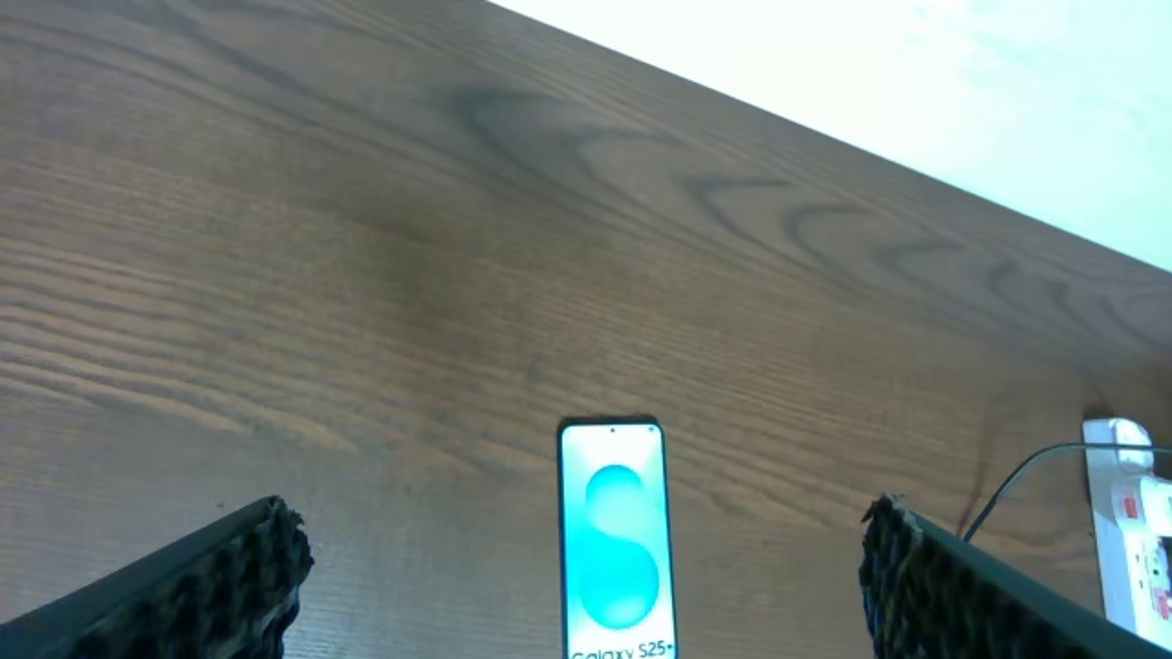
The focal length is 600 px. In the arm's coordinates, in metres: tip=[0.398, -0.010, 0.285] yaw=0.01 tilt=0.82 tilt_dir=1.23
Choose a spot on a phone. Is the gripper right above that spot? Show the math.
Phone: at (612, 451)
Where the gripper would land: (419, 517)
Offset right in the image ≈ 0.119 m
Offset up in the image ≈ 0.044 m
Image right, in the arm's axes = (cos(yaw), sin(yaw)) = (cos(0.01), sin(0.01)) = (1.000, 0.010)
Image up, in the arm's axes = (-sin(yaw), cos(yaw)) = (-0.010, 1.000)
Move = offset right × image right + offset up × image up = 0.119 × (1.000, 0.010) + 0.044 × (-0.010, 1.000) = (0.119, 0.045) m
Target = tip + move = (0.398, -0.010) + (0.119, 0.045) = (0.517, 0.035) m
Distance to move = √(0.119² + 0.045²) = 0.127 m
Lined up (within 0.02 m)? 0.127 ≥ 0.02, so no
